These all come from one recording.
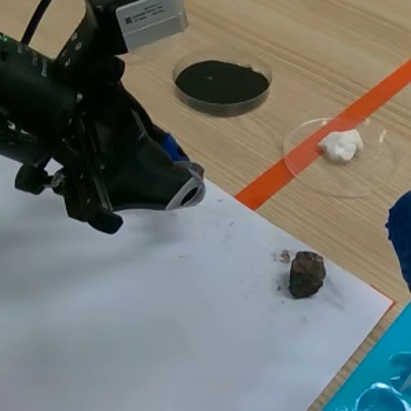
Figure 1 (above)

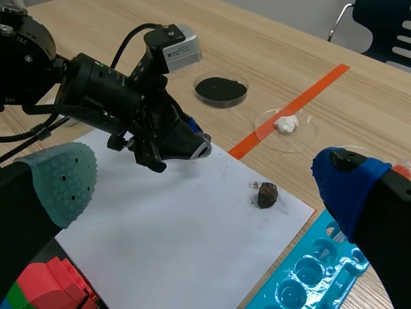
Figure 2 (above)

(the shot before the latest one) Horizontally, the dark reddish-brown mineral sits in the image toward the right.
